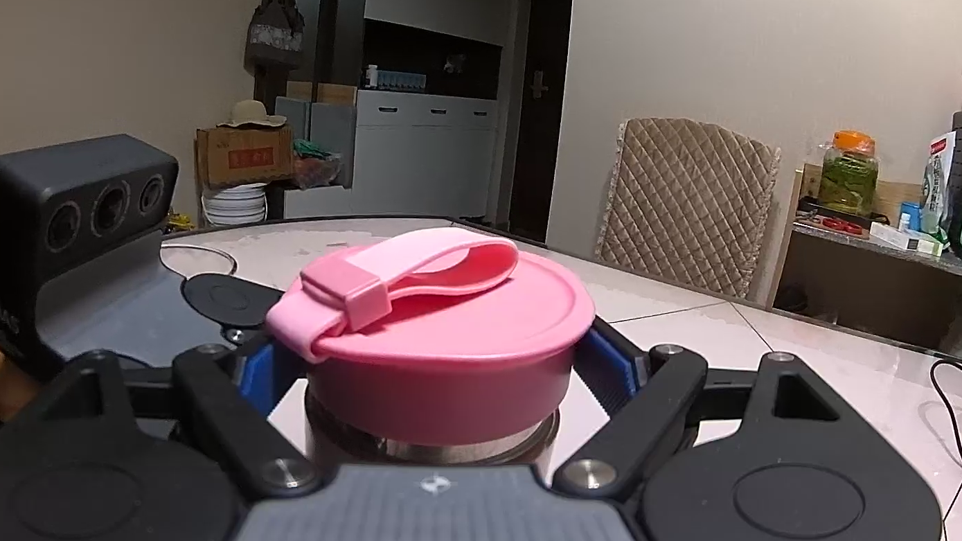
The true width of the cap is 7.2 cm.
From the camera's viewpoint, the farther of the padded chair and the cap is the padded chair.
